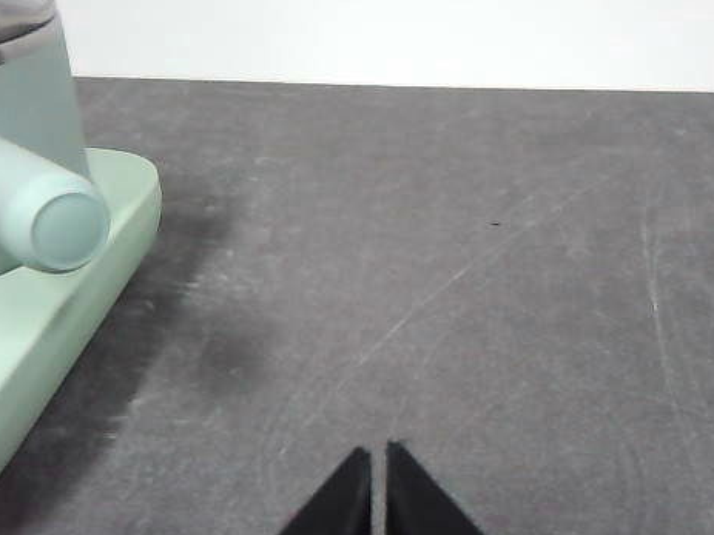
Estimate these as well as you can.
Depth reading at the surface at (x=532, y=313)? 0.363 m
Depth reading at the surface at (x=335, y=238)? 0.432 m
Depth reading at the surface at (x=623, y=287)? 0.384 m
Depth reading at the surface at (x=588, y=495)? 0.260 m
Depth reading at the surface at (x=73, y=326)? 0.281 m
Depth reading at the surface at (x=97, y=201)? 0.215 m
